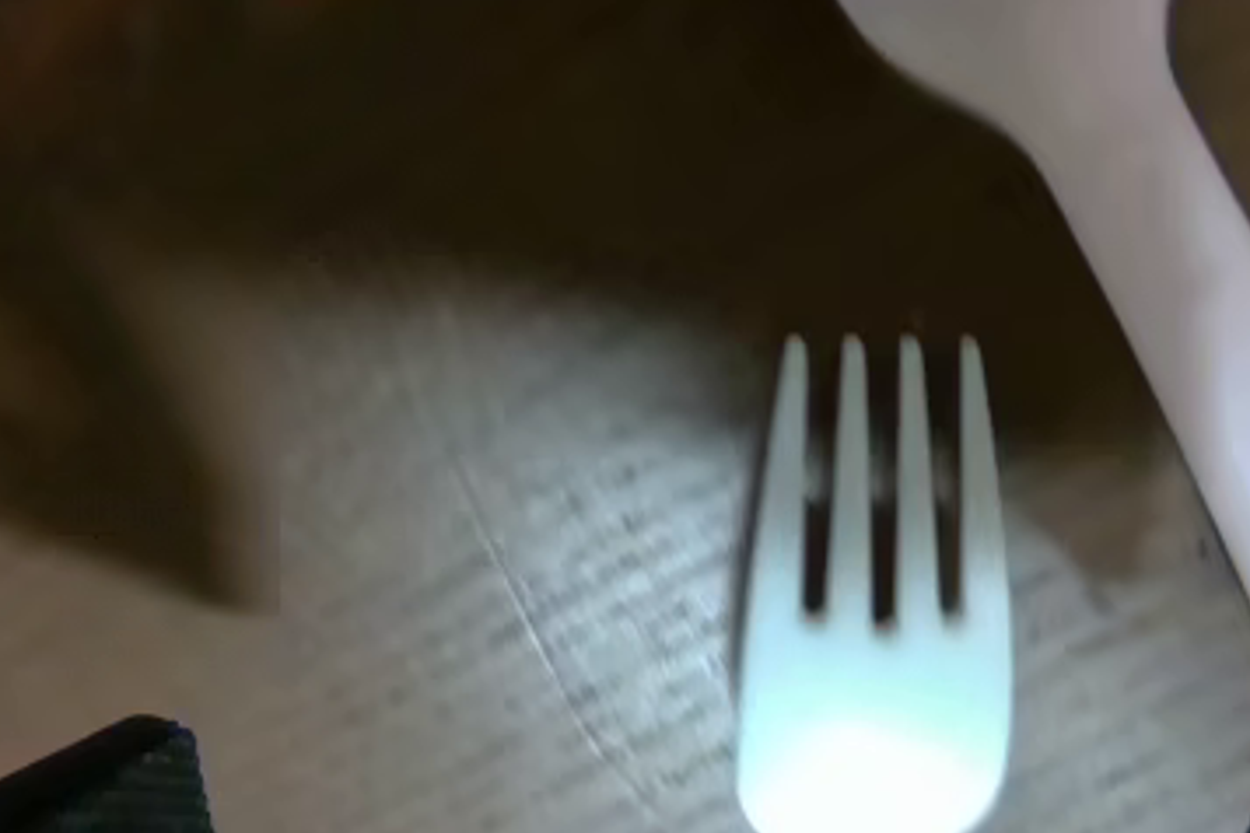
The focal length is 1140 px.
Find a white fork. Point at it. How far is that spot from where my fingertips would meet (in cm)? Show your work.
Where the fingertips would meet: pixel (715, 825), depth ~ 9.5 cm
White fork: pixel (873, 750), depth ~ 11.1 cm
Forward = object depth - fingertip depth = 11.1 - 9.5 = 1.6 cm
Right of the fingertips ~ 1.5 cm
Down from the fingertips ~ -0.1 cm
Straight-line distance = sqrt(forward**2 + right**2 + down**2) = sqrt(1.6**2 + 1.5**2 + (-0.1)**2) = 2.2 cm
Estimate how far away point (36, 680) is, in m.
0.115
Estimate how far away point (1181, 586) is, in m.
0.112
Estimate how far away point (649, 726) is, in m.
0.118
